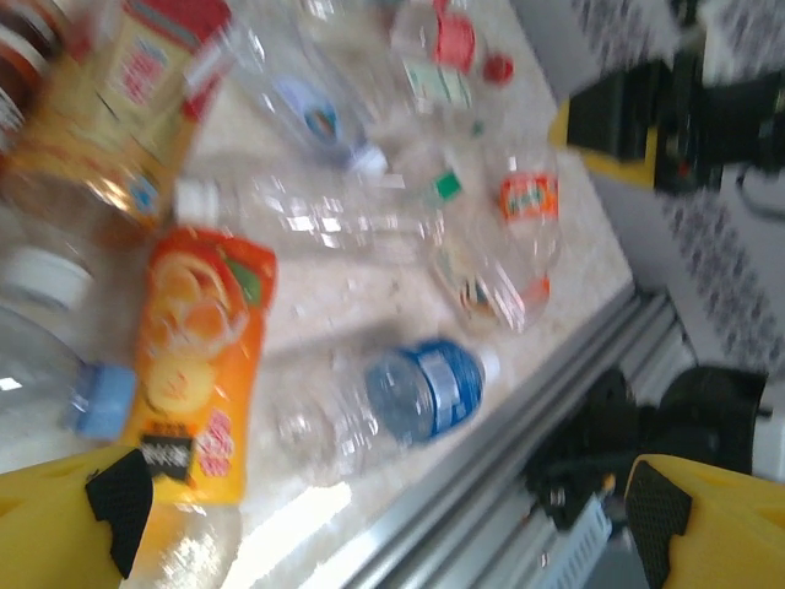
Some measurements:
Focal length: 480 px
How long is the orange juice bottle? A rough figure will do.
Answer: About 12 cm.
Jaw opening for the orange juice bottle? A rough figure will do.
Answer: About 5 cm.
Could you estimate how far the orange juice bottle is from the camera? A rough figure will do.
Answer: About 22 cm.
